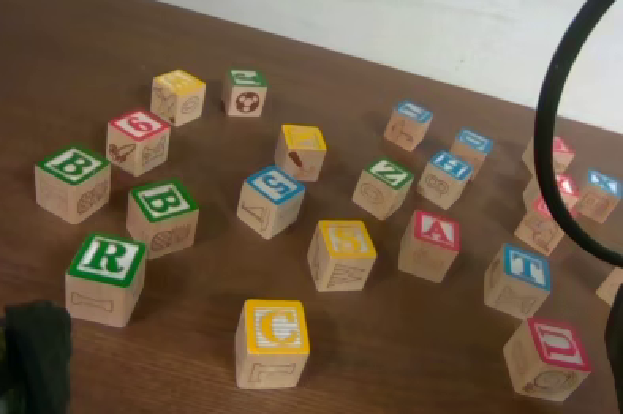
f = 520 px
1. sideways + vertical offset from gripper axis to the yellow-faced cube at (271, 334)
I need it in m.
The alignment correction needed for the yellow-faced cube at (271, 334) in gripper coordinates is 0.024 metres left and 0.114 metres down.
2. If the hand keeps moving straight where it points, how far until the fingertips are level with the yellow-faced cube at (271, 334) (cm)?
Close to 10.5 centimetres.
